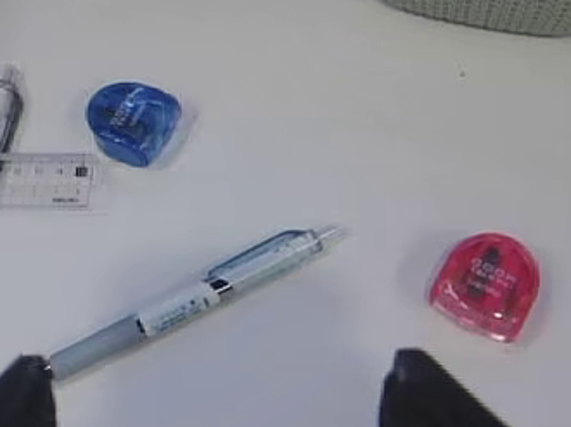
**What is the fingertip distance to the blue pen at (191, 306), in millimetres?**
Close to 230 millimetres.

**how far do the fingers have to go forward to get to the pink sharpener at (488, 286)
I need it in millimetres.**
186 millimetres forward.

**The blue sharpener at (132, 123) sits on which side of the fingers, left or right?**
Left, I think.

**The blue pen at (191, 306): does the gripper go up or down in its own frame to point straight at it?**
Go down.

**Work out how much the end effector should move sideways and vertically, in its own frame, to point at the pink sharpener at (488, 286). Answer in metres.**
You'd move 0.112 metres right and 0.096 metres down.

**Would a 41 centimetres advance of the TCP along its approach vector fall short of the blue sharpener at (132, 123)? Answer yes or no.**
No

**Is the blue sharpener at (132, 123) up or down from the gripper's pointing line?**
Move down.

